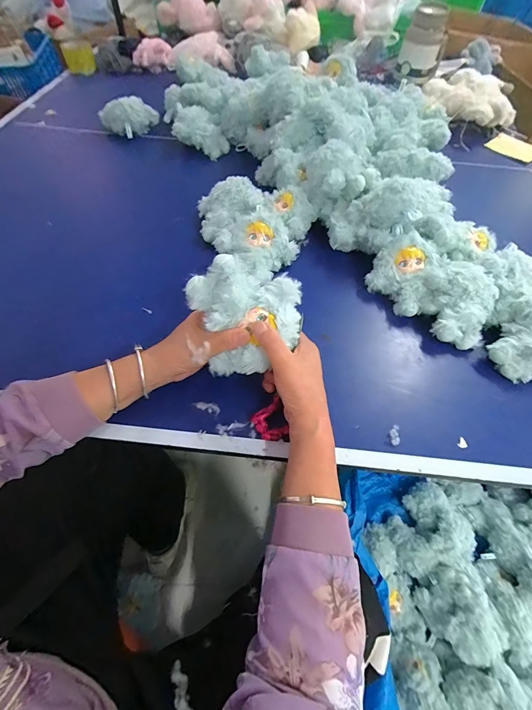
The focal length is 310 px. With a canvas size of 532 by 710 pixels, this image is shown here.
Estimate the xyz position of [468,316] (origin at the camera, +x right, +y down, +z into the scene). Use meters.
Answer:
(0.286, -0.054, 0.442)

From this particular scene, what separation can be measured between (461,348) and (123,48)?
125.1 cm

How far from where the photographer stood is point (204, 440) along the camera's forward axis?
38.1 cm

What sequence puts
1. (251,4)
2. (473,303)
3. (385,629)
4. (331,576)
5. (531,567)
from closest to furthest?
1. (331,576)
2. (385,629)
3. (473,303)
4. (531,567)
5. (251,4)

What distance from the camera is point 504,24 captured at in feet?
5.473

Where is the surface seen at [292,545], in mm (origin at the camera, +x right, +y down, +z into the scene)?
(24, 176, 290)

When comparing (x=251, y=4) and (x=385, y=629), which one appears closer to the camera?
(x=385, y=629)

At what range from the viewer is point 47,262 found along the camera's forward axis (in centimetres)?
60.1

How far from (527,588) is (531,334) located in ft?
2.041

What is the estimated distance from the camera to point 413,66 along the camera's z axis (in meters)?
0.829

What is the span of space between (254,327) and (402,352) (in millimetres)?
245

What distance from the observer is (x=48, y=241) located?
0.602 m

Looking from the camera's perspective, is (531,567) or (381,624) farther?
(531,567)

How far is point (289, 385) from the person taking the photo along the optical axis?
0.330 m

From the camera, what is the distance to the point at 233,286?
0.343m

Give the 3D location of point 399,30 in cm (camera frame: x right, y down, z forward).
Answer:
(44.9, -109.7, 105.8)

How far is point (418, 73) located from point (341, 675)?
4.000ft

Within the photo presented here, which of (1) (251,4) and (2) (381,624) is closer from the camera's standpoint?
(2) (381,624)

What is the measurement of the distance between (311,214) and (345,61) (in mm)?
490

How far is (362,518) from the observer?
63.3 cm

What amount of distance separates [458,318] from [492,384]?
4.03 inches

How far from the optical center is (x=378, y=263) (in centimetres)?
50.6

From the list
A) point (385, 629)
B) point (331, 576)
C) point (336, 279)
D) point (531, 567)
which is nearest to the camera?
point (331, 576)
